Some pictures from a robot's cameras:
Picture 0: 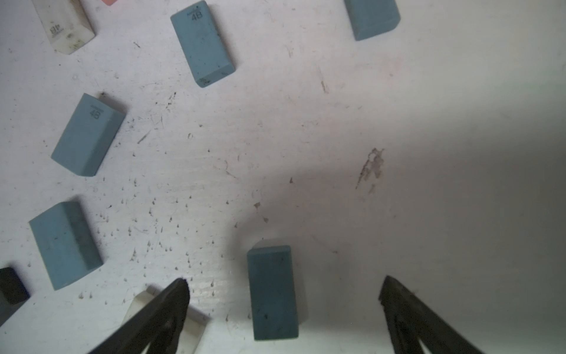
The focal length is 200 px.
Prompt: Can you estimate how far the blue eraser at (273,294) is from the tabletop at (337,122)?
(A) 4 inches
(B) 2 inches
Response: A

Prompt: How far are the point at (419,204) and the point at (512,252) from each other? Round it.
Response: 2 inches.

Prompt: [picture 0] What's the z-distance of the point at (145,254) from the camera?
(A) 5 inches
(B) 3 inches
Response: A

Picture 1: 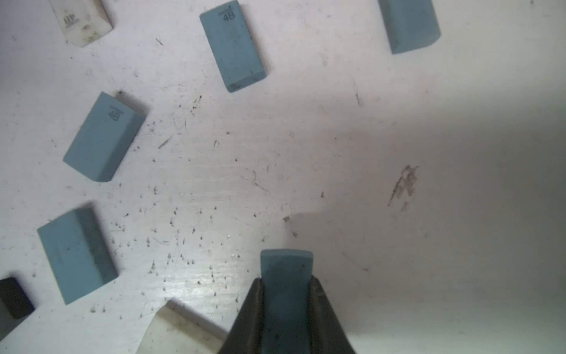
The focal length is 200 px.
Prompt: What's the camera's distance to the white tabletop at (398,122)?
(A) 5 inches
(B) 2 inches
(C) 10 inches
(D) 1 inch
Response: A

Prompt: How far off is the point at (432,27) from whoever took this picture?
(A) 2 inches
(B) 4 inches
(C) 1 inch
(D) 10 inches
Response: B

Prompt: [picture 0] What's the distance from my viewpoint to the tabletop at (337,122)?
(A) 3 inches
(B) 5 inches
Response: B

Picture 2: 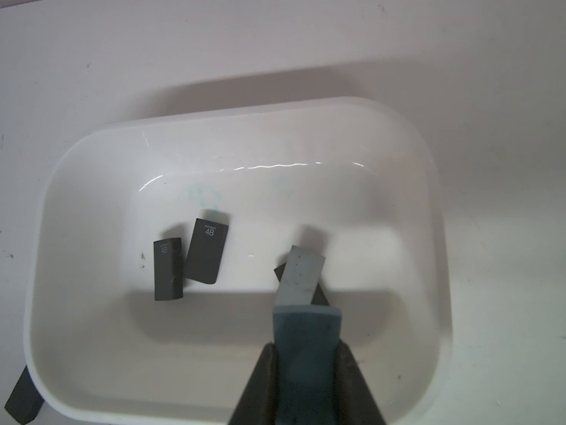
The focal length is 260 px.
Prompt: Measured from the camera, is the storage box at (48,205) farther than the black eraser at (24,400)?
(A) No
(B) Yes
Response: A

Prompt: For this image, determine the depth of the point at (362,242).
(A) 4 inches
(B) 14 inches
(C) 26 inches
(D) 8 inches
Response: D

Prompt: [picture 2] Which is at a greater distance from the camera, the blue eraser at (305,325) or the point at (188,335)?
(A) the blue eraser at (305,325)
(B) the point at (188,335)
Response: B

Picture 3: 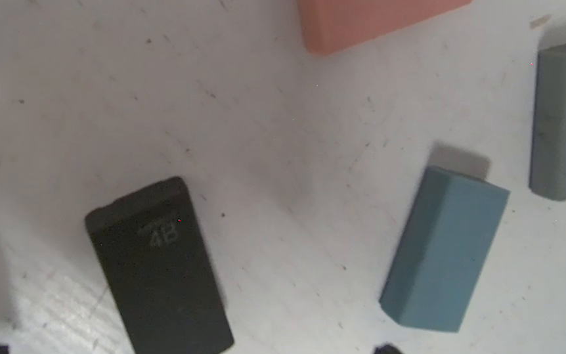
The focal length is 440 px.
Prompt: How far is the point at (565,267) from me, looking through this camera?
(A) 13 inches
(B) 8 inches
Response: B

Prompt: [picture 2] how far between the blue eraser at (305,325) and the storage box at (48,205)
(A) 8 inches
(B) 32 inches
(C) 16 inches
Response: A

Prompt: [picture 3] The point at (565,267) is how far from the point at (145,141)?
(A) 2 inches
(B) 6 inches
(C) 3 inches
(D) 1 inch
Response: B

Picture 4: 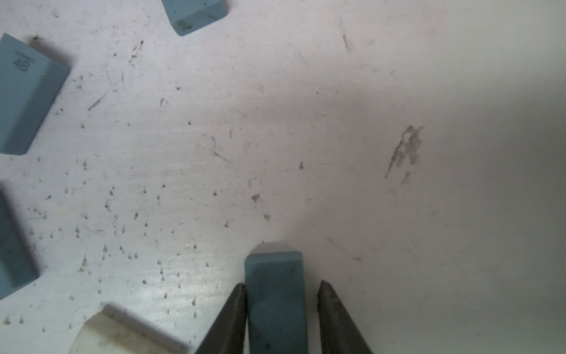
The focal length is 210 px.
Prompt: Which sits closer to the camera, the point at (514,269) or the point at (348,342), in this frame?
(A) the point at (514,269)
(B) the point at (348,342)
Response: B

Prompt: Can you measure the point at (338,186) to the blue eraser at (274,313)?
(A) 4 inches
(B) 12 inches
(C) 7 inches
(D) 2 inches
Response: D

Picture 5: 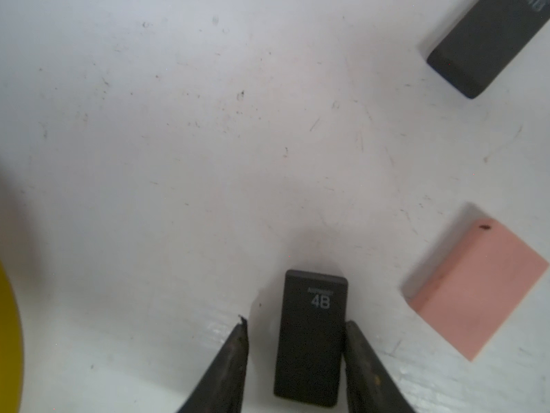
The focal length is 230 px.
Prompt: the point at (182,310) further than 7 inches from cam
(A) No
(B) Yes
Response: A

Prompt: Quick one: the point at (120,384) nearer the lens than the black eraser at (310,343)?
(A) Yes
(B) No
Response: B

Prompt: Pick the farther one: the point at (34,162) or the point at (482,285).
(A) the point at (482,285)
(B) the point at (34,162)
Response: B

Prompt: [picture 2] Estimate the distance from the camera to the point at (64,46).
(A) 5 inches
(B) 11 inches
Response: B

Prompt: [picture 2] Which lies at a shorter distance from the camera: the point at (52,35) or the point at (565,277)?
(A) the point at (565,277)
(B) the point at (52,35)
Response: A

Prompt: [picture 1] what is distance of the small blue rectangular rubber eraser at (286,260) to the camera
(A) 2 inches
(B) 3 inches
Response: B

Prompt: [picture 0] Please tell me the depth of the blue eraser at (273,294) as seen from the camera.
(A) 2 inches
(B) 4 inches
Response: B

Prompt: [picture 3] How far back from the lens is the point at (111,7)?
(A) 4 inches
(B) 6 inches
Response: A

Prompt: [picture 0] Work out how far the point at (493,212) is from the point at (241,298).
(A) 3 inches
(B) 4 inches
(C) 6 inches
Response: C

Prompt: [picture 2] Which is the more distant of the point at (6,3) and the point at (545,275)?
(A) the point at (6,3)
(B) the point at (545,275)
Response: A

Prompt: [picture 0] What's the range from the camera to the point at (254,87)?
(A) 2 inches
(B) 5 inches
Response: B

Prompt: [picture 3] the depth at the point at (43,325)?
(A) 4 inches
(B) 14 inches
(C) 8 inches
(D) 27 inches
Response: A

